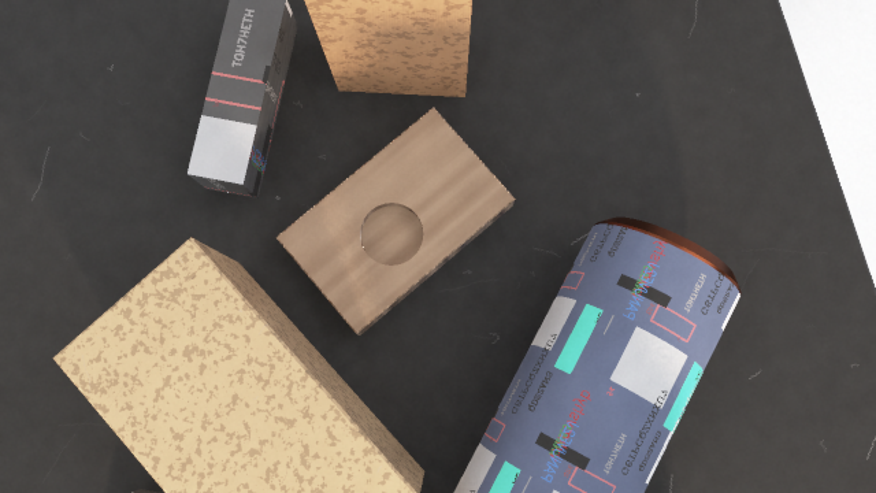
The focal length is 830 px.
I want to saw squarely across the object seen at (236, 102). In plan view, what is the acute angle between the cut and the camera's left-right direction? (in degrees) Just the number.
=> 15
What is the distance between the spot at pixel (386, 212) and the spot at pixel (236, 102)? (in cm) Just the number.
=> 7
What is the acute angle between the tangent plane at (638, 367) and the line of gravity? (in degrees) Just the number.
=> 84
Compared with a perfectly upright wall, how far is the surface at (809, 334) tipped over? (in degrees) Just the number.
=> 90
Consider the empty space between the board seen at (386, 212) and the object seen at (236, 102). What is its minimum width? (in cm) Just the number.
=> 2
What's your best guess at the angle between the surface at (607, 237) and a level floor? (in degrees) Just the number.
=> 58
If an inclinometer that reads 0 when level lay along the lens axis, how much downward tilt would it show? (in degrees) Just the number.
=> 81
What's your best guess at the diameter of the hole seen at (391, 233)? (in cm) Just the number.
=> 2
